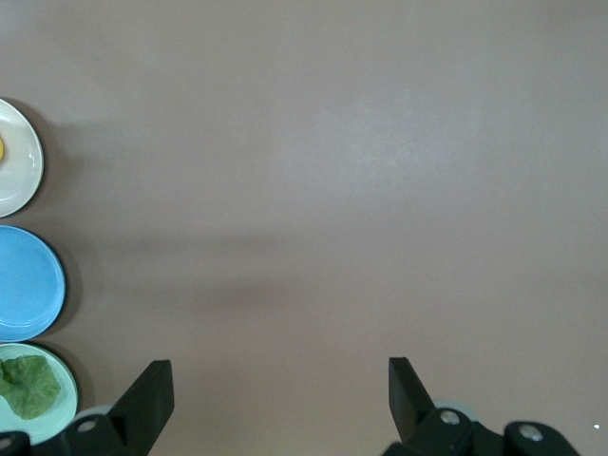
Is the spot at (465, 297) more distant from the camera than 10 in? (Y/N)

Y

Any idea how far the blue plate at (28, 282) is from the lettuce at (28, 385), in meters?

Approx. 0.183 m

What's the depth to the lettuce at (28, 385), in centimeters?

Approx. 63.6 cm

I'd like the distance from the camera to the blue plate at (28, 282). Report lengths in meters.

Approx. 0.618 m

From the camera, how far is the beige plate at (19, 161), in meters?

Approx. 0.588 m

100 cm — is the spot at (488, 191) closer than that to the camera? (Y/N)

Y

